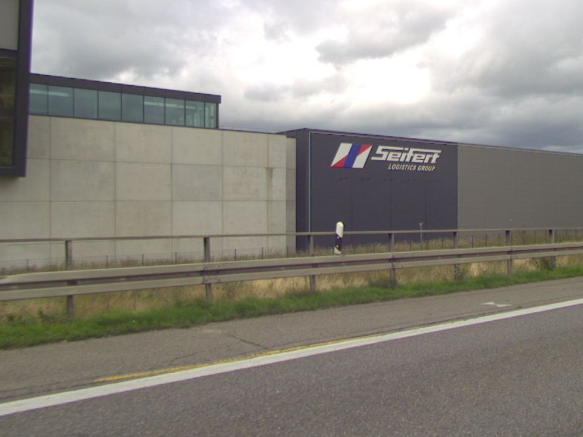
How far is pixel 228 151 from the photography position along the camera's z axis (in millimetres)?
70443

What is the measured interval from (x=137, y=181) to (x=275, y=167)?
17492 mm

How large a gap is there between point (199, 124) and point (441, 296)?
60.8m

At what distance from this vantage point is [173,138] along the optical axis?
66.6m

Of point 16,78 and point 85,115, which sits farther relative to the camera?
point 85,115

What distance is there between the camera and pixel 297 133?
78534 millimetres

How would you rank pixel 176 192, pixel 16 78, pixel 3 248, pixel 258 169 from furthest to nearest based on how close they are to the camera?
pixel 258 169 → pixel 176 192 → pixel 3 248 → pixel 16 78

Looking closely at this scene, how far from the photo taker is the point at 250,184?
237 ft

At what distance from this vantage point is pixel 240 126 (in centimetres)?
7116

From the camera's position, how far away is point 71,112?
60612 millimetres

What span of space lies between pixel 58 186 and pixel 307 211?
30.3m

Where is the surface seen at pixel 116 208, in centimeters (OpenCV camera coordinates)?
(-1816, -97, 6348)

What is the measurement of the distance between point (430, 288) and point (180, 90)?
65918mm

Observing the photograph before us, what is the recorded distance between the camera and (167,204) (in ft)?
218

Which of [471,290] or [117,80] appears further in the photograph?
[117,80]

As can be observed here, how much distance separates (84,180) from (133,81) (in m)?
14.4

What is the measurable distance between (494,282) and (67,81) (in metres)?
62.6

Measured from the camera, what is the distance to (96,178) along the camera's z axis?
62.2 metres

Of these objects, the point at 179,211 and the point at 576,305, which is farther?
the point at 179,211

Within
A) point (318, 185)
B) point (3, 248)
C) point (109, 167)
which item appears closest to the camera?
point (3, 248)

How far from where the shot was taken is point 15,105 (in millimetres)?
54426

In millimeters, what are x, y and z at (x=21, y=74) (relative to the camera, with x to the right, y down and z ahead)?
(-23478, -12098, 53236)

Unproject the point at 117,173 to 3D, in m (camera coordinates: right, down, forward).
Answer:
(-18.08, -4.57, 63.33)
